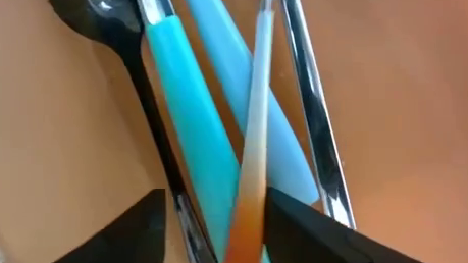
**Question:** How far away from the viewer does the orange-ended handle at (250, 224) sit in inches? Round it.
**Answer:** 4

